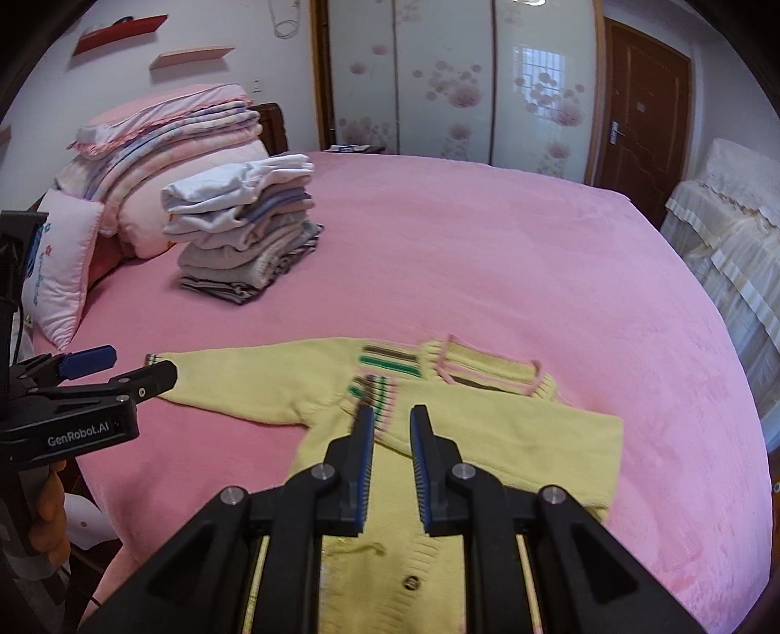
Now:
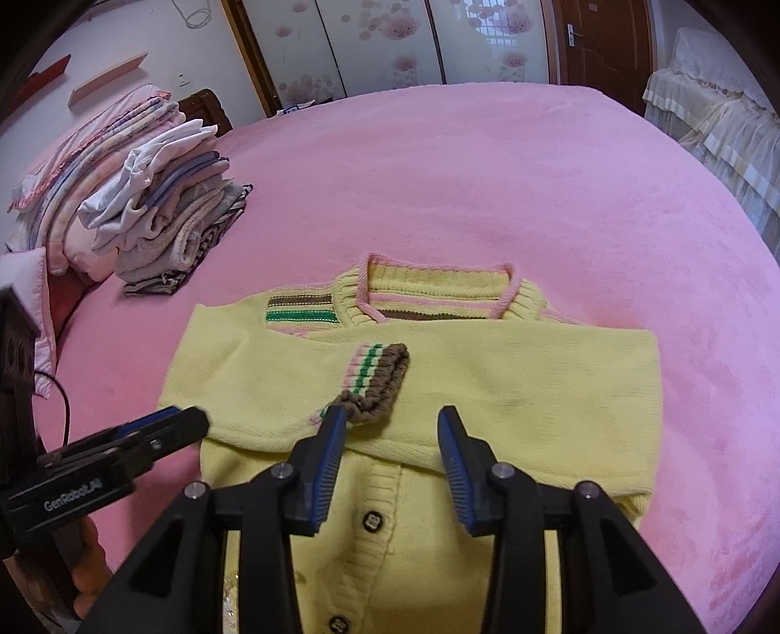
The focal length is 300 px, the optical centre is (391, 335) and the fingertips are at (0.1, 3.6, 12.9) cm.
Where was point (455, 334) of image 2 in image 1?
[501, 401]
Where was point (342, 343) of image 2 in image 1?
[424, 392]
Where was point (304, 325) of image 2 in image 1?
[392, 372]
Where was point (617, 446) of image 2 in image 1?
[589, 480]
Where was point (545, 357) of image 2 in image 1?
[552, 424]
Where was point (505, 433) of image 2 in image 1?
[527, 465]
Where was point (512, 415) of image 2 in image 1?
[531, 454]
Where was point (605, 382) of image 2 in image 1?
[586, 444]
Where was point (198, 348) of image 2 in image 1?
[285, 369]
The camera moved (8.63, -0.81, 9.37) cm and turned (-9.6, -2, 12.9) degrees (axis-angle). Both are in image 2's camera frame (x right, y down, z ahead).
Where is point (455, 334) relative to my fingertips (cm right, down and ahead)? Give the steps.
Same point in image 1: (501, 401)
Lens distortion: too large to triangulate
Depth ≈ 18.9 cm
Right of the camera = (x - centre x) · depth / focal length = (455 - 391) · 18.9 / 300 = 4.0 cm
Down from the camera = (y - centre y) · depth / focal length = (334 - 335) · 18.9 / 300 = -0.1 cm
From the fingertips = (right, down, depth) - fingertips = (4.0, -0.1, 18.9) - (0.1, 3.6, 12.9) = (3.9, -3.7, 6.0) cm
If I closed now, would that point be between the fingertips? no
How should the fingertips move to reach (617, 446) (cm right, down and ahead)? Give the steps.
Same point in image 1: (589, 480)
Lens distortion: too large to triangulate
Depth ≈ 12.4 cm
Right of the camera ≈ 12.7 cm
Down from the camera ≈ 6.2 cm
From the fingertips = (right, down, depth) - fingertips = (12.7, 6.2, 12.4) - (0.1, 3.6, 12.9) = (12.6, 2.6, -0.5) cm
If I closed now, would that point be between the fingertips? no
